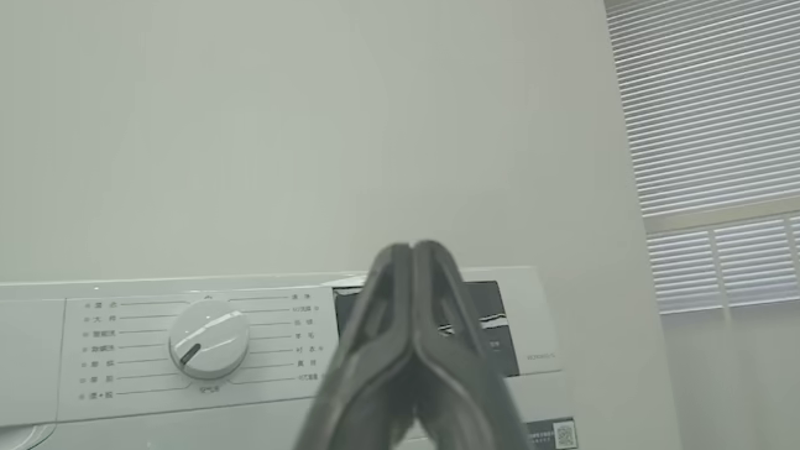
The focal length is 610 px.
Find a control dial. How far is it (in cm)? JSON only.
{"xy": [210, 330], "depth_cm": 45.5}
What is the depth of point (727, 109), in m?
1.610
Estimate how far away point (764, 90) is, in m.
1.575
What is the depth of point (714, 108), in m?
1.625
